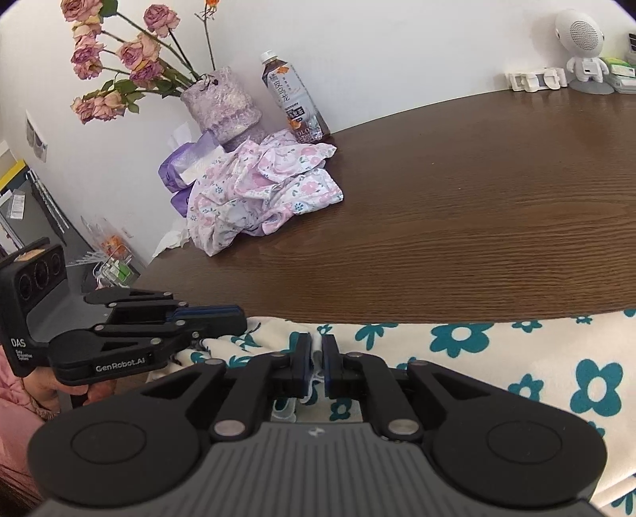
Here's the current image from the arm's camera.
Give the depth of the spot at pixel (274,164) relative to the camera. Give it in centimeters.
35.7 centimeters
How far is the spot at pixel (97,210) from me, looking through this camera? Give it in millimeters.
1466 millimeters
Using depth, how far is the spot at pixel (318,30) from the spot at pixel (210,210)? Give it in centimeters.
38.3 centimeters
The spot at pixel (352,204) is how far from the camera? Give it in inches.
12.0 inches
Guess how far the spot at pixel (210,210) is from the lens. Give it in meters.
0.385 meters
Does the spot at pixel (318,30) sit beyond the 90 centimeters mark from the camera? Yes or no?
no
